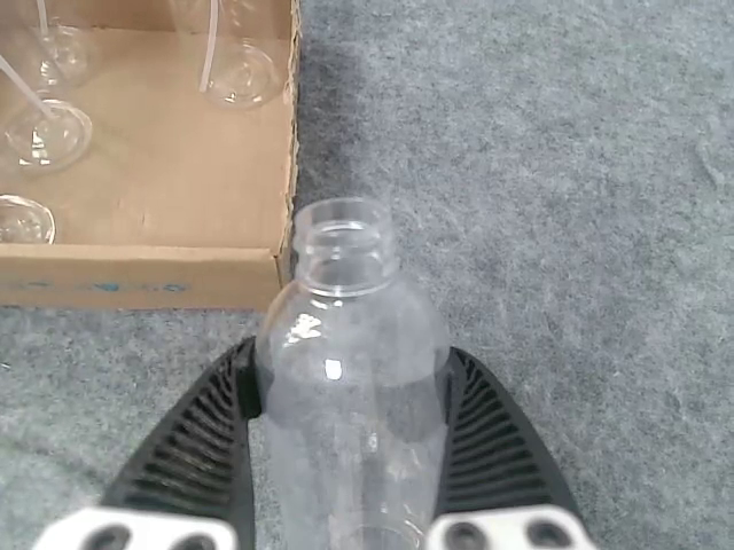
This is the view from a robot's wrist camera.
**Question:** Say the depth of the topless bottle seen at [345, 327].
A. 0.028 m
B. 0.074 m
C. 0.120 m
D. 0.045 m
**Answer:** C. 0.120 m

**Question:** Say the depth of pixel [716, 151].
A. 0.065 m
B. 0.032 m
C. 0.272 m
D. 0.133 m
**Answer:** C. 0.272 m

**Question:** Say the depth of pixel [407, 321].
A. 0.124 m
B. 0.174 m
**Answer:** A. 0.124 m

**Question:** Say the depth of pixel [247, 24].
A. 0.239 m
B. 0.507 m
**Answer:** A. 0.239 m

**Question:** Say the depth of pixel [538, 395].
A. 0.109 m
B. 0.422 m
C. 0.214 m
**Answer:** C. 0.214 m

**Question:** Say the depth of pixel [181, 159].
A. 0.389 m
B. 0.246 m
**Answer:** B. 0.246 m

